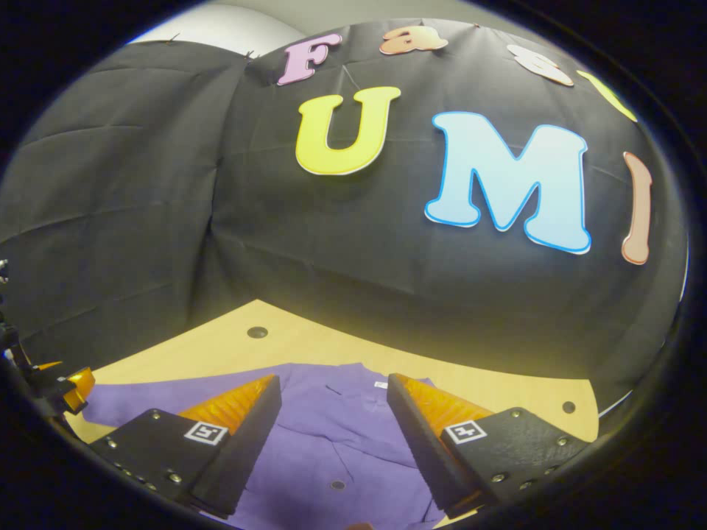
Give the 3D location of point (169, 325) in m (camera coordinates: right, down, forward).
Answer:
(-0.768, 0.287, 0.743)

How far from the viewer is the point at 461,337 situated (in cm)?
45.2

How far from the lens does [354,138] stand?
50.4 centimetres

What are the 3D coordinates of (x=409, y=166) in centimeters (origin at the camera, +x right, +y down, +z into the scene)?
(12.1, -23.7, 45.5)

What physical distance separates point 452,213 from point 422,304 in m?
0.220

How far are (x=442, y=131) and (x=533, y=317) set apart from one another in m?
0.473

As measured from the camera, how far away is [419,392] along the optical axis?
0.364 ft

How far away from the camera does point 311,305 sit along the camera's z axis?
62.7 cm

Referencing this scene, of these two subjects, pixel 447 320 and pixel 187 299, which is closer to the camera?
pixel 447 320

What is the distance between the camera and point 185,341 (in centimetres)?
43.0

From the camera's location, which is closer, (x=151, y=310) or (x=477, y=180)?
(x=477, y=180)

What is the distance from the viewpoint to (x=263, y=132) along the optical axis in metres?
0.614

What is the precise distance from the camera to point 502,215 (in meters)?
0.370

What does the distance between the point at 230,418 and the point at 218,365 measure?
40.5 centimetres

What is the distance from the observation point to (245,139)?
65.0 centimetres

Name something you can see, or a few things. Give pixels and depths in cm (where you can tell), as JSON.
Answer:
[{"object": "small button", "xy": [337, 485]}, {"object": "sleeve", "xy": [124, 400]}, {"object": "table", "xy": [307, 347], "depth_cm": 49.6}]

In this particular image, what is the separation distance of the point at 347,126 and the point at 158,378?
77.5 cm

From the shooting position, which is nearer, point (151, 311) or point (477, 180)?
point (477, 180)
